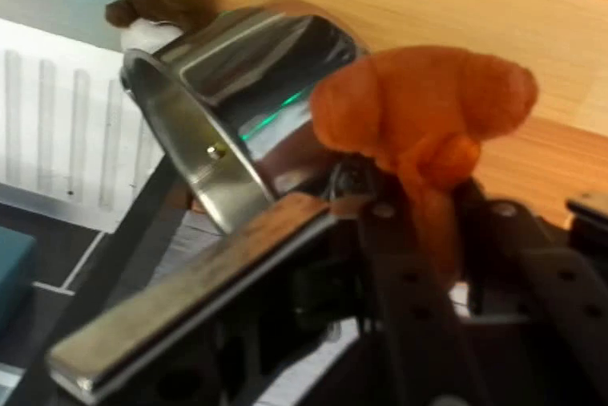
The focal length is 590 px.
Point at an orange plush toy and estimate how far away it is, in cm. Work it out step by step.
Pixel: (409, 107)
Opposite edges: (310, 97), (473, 169)
Size in the image = sqrt((473 - 310)^2 + (169 - 97)^2) = 178 px
Real size: about 4.4 cm
Distance = focal length * real size / size in the image = 590 * 4.4 / 178 = 14.6 cm
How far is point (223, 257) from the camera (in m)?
0.108
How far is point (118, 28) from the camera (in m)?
0.304
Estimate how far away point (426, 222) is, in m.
0.134
